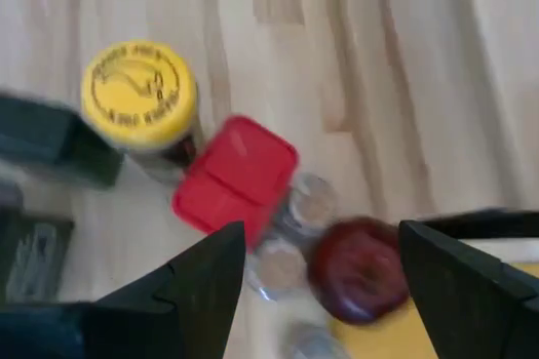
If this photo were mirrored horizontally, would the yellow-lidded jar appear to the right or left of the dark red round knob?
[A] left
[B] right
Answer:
B
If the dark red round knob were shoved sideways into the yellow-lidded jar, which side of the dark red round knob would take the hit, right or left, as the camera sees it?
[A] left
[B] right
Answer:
A
